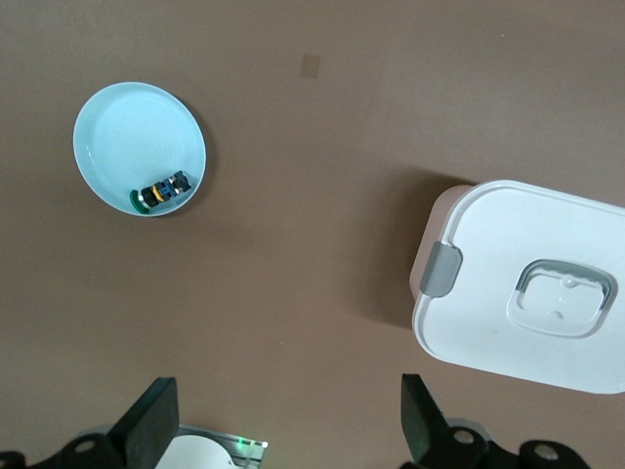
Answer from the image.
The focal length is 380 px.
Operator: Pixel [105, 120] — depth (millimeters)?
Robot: approx. 533 millimetres
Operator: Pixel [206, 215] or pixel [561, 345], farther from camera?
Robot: pixel [206, 215]
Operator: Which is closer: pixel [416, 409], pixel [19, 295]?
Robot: pixel [416, 409]
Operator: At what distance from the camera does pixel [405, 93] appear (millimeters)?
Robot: approx. 528 millimetres
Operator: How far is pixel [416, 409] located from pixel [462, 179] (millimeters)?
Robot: approx. 499 millimetres
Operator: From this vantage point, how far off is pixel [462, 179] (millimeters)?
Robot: approx. 563 millimetres
